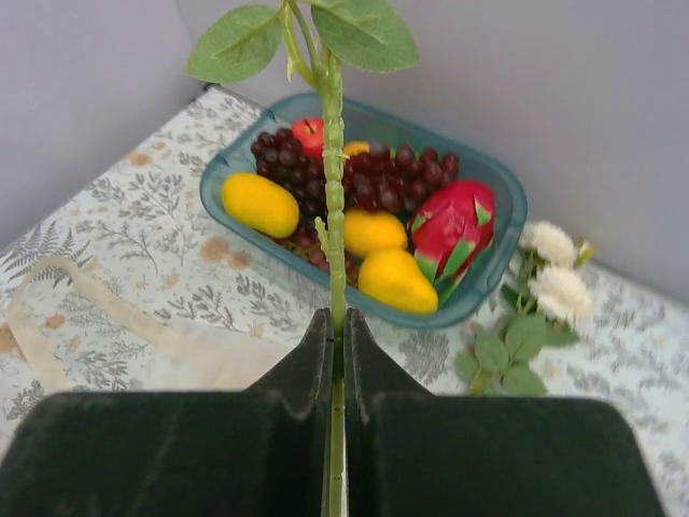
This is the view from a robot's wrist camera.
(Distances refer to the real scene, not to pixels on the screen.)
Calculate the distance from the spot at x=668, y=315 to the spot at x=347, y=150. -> Straight line: 438 millimetres.
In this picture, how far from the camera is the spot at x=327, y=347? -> Roughly 104 millimetres from the viewpoint.
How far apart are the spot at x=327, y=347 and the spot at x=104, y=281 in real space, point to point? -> Estimated: 537 millimetres.
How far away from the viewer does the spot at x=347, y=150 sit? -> I'd say 573 millimetres.
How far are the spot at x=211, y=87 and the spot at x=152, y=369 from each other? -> approx 501 millimetres
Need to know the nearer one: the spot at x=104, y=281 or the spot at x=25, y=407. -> It's the spot at x=25, y=407.
